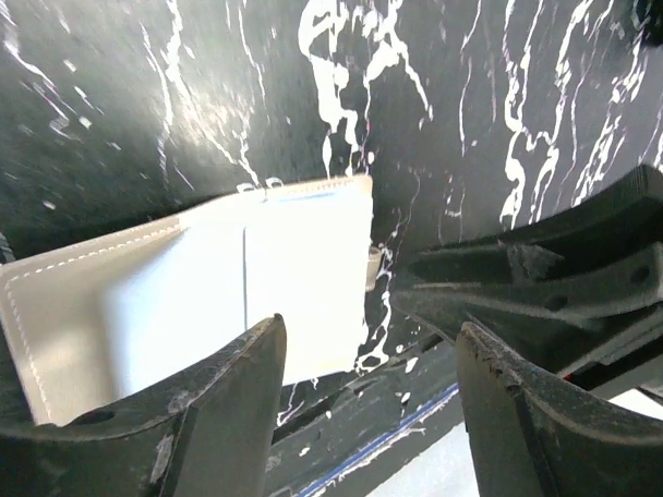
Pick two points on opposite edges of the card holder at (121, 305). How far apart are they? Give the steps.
Actual size ~ 15.4 cm
Edge pixels: (6, 335), (365, 269)
Size in the image = sqrt((365 - 6)**2 + (335 - 269)**2) = 365 px
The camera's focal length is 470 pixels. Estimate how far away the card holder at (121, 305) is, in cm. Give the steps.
Depth = focal length * actual size / size in the image = 470 * 15.4 / 365 = 19.8 cm
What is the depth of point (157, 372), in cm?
20.1
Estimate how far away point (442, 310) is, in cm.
22.5
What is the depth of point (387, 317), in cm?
29.9
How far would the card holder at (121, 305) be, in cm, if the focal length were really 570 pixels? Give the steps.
Depth = focal length * actual size / size in the image = 570 * 15.4 / 365 = 24.0 cm
